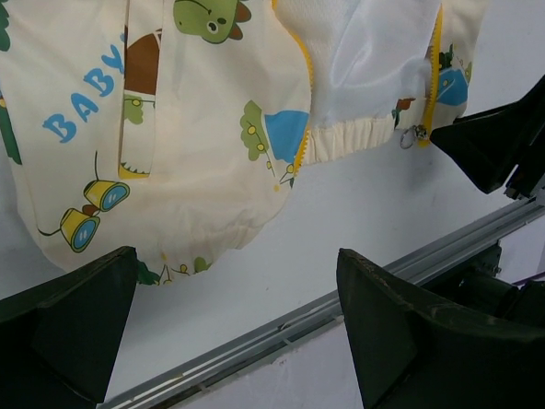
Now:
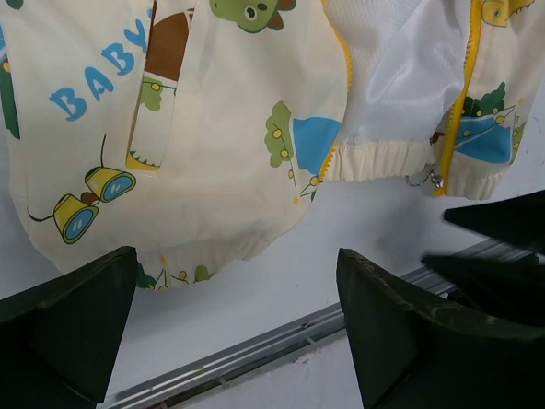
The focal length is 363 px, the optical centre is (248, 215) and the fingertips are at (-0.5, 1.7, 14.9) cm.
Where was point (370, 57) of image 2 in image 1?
[327, 48]
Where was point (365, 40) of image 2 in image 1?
[320, 33]
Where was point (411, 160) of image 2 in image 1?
[376, 134]
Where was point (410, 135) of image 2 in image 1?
[373, 112]
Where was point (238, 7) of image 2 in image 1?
[201, 23]
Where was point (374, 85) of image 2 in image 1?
[335, 72]
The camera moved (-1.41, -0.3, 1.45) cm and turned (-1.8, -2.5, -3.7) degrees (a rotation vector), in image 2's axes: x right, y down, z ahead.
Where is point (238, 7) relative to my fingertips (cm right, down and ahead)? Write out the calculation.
Same point in image 1: (201, 23)
Lens distortion: small
Without the rotation = (201, 23) rotated by (1.8, 2.5, 3.7) degrees = (229, 7)
Parallax in x = 229 − 238 = -9 px, too small to triangulate
Depth ≈ 17.3 cm
Right of the camera = (x − centre x) × depth / focal length = (238 − 248) × 17.3 / 363 = -0.5 cm
Down from the camera = (y − centre y) × depth / focal length = (7 − 215) × 17.3 / 363 = -9.9 cm
From the fingertips = (right, down, depth) − fingertips = (-0.5, -9.9, 17.3) − (-0.5, 1.7, 14.9) = (0.0, -11.6, 2.4) cm
Would the fingertips close on that exact spot? no
